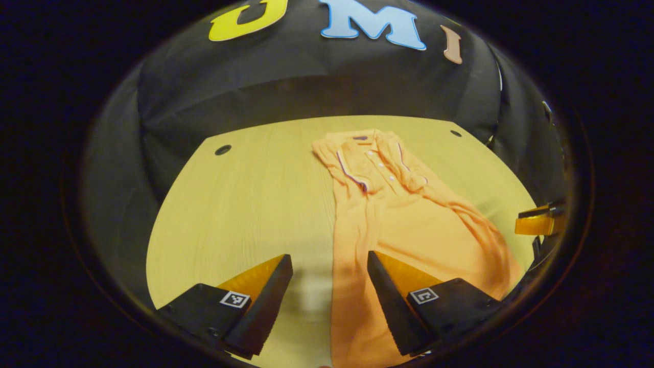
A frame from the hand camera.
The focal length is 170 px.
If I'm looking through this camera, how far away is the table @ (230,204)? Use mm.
275 mm
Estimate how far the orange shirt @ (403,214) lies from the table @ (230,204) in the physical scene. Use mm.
316 mm
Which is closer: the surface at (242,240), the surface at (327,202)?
the surface at (242,240)
